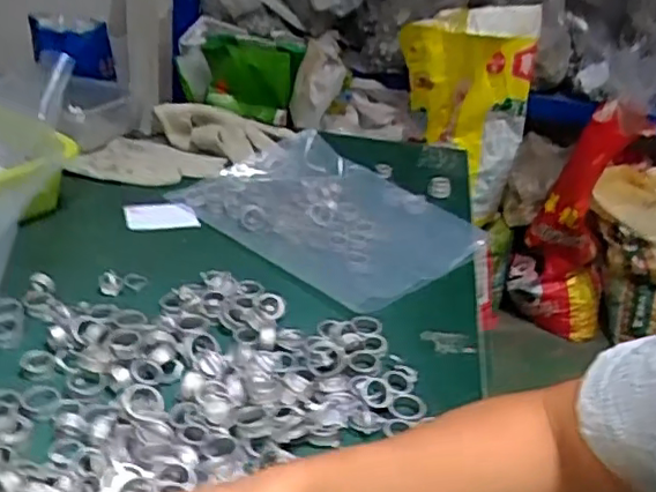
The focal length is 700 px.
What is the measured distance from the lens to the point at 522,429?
14.80 inches

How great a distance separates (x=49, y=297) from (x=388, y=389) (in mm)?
306

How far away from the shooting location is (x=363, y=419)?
50.0 cm

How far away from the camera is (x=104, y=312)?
1.913 feet

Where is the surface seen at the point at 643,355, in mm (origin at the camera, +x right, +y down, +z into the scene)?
(158, 55, 347)

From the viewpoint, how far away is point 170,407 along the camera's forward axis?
49.3cm

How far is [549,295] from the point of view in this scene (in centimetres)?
197.3

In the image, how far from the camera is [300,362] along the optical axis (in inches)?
21.66

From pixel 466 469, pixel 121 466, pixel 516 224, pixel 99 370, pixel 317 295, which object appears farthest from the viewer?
pixel 516 224

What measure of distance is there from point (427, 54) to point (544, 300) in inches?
30.34

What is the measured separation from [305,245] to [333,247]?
0.095 feet

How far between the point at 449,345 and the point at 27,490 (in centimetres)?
35.6

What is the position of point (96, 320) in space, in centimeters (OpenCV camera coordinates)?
(-19.3, 6.2, 57.0)

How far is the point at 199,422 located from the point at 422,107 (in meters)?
1.461

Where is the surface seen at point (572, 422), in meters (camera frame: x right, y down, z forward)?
(0.137, 0.099, 0.385)

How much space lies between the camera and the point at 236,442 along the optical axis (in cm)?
45.4

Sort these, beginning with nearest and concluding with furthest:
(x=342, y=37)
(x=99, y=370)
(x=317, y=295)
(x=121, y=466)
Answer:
(x=121, y=466), (x=99, y=370), (x=317, y=295), (x=342, y=37)

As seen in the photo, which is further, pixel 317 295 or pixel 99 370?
pixel 317 295

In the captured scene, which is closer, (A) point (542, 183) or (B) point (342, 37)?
(A) point (542, 183)

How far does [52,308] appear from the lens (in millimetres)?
590

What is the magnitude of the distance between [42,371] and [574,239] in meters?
1.553

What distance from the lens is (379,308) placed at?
0.633 meters

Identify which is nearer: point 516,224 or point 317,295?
point 317,295
